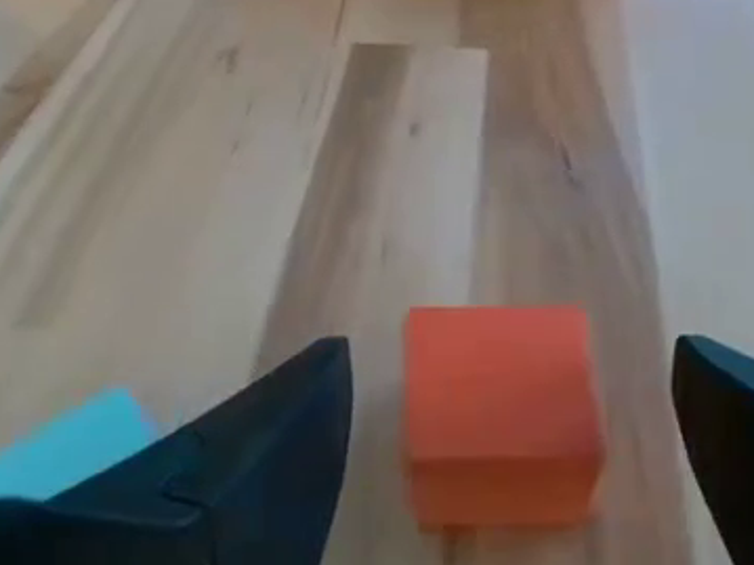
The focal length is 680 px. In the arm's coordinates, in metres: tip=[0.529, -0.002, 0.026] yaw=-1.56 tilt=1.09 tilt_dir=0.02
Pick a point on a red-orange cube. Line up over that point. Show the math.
Red-orange cube: at (498, 408)
Going straight down, the gripper lands at: (521, 370)
Offset right in the image ≈ -0.004 m
Offset up in the image ≈ -0.007 m
Image right, in the arm's axes = (cos(yaw), sin(yaw)) = (cos(-1.56), sin(-1.56)) = (0.011, -1.000)
Image up, in the arm's axes = (-sin(yaw), cos(yaw)) = (1.000, 0.011)
Move = offset right × image right + offset up × image up = -0.004 × (0.011, -1.000) + (-0.007) × (1.000, 0.011) = (-0.007, 0.004) m
New position = tip + move = (0.529, -0.002) + (-0.007, 0.004) = (0.522, 0.002) m
Distance to move = √((-0.007)² + 0.004²) = 0.008 m
Lined up already (within 0.02 m)? 0.008 < 0.02, so yes
